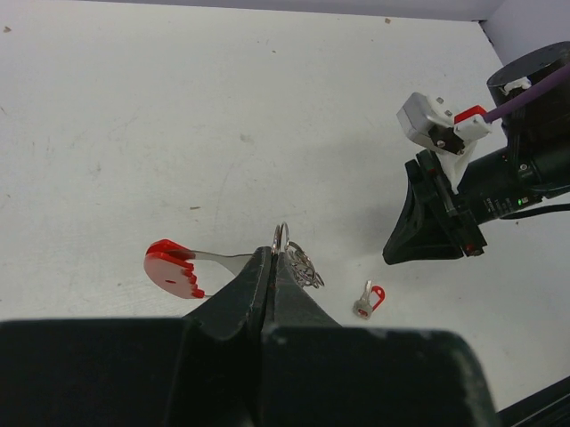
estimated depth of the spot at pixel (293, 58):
585 millimeters.
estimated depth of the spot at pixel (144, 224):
416 millimeters.
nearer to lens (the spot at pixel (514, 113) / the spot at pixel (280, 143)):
The spot at pixel (514, 113).
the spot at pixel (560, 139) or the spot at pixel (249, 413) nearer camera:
The spot at pixel (249, 413).
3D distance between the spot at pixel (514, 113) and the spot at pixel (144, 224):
384 millimeters.
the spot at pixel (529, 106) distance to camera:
261 millimeters.
